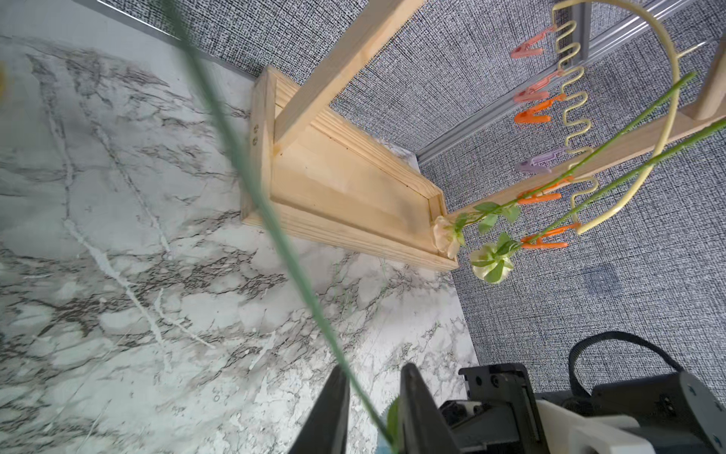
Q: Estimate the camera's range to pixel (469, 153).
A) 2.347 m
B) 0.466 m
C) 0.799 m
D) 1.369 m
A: C
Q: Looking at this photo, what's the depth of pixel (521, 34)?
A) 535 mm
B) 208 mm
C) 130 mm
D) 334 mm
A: A
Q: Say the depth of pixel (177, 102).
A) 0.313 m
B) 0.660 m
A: A
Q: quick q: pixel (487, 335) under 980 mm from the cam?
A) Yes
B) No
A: A
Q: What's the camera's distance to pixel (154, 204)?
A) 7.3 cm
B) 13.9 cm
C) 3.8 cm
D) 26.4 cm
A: D
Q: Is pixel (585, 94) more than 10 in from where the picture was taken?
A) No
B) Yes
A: B
